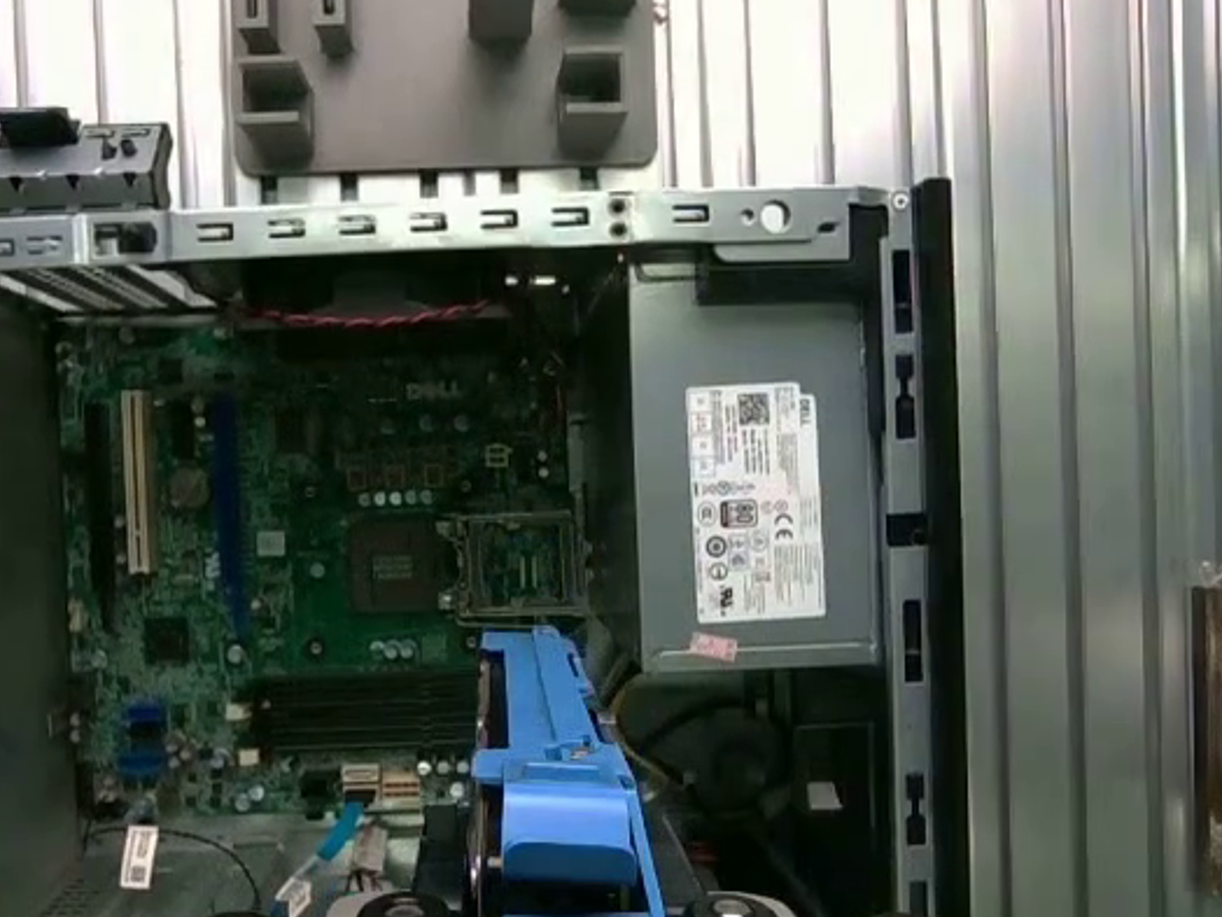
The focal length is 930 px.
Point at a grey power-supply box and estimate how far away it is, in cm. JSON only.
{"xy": [728, 507], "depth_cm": 30.3}
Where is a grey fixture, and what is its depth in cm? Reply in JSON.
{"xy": [437, 40], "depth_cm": 45.1}
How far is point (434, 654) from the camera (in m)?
0.442
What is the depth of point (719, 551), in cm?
30.3
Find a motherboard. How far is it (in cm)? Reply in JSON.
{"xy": [334, 554], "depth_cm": 44.1}
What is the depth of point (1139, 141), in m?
0.463
